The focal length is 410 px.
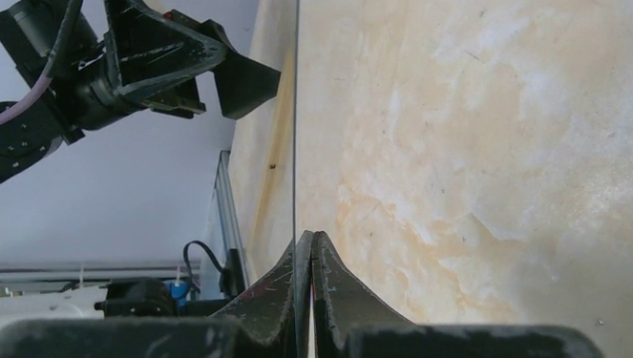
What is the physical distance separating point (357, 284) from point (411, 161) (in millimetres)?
113

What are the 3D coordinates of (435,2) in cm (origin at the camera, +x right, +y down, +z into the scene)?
(5.4, -8.1, 18.7)

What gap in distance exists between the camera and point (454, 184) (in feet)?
0.555

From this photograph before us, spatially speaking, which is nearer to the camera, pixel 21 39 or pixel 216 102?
pixel 21 39

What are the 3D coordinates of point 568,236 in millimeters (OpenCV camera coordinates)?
(76, 17, 121)

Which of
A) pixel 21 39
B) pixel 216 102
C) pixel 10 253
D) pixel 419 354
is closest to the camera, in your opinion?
pixel 419 354

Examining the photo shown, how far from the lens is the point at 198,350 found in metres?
0.032

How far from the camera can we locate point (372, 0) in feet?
0.796

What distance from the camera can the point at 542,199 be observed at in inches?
5.13

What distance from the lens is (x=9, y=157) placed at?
35.8cm

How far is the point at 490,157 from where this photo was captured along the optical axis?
0.152 metres

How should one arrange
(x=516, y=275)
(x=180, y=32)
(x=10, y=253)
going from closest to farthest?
(x=516, y=275) → (x=180, y=32) → (x=10, y=253)

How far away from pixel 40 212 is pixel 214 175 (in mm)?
287

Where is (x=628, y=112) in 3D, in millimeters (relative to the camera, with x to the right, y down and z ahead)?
(83, -18, 108)

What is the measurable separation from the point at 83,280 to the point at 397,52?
76.7cm

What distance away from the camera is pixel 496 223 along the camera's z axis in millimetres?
147

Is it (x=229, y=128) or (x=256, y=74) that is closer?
(x=256, y=74)

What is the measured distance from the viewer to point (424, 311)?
18.3 cm

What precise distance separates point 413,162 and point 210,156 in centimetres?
56.2

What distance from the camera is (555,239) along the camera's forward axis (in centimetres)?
12.6

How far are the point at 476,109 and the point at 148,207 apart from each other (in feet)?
2.247

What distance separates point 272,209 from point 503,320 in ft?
0.921

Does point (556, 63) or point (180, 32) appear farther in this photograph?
point (180, 32)
